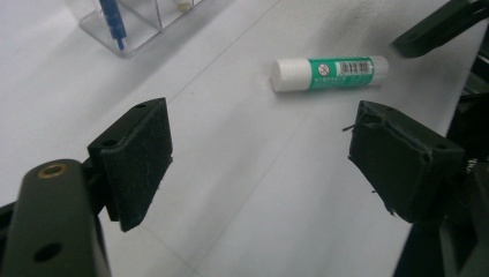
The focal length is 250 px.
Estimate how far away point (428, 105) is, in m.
0.230
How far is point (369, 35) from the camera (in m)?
0.255
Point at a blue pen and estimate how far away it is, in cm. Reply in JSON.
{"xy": [115, 31], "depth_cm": 19.1}
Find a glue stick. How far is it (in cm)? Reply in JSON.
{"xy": [299, 74], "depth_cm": 19.7}
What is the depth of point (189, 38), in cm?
22.2
